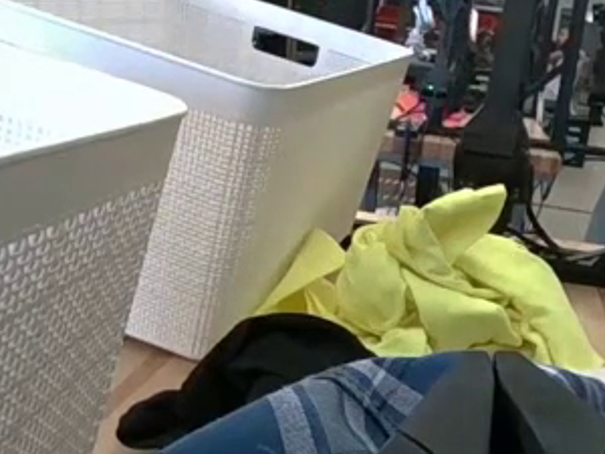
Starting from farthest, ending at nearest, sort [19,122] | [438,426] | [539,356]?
[539,356] > [19,122] > [438,426]

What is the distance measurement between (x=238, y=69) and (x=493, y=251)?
0.42 metres

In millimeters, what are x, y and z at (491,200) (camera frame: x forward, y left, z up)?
(451, -134, 19)

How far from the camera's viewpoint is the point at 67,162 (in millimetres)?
189

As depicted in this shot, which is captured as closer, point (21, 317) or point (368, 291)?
point (21, 317)

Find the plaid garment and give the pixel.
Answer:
(311, 436)

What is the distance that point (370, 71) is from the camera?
1.831ft

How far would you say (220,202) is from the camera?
441mm

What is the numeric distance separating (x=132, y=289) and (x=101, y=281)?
0.03 meters

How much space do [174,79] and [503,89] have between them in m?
0.41

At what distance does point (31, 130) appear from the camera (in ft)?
0.93

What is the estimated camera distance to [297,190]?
1.667ft

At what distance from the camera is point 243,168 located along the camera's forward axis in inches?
16.87

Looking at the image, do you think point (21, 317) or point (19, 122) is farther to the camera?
point (19, 122)

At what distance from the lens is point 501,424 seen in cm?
8.4

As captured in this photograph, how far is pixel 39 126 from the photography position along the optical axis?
0.28 m

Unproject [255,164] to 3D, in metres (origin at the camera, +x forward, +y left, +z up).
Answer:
(0.429, 0.027, 0.039)

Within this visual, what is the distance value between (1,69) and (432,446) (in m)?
0.26
